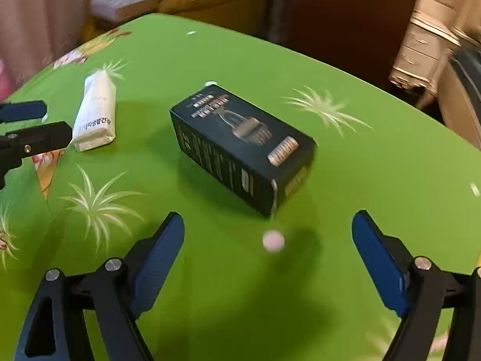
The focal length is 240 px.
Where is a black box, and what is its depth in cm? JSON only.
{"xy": [261, 157], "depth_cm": 11.3}
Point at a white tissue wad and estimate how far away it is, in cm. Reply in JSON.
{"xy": [94, 128], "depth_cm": 14.3}
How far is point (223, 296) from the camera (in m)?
0.103
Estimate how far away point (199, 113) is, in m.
0.131
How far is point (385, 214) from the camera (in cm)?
14.0
